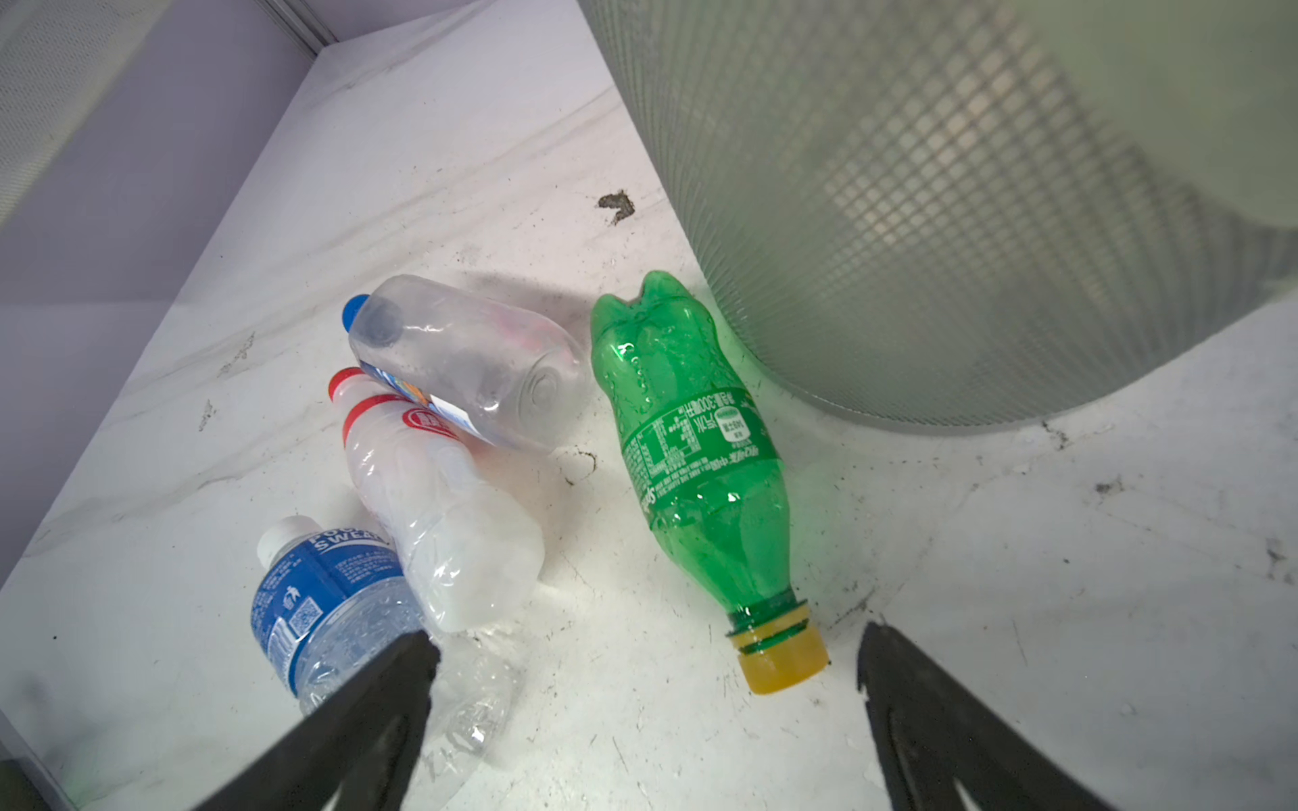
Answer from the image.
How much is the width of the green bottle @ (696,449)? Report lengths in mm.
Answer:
~54 mm
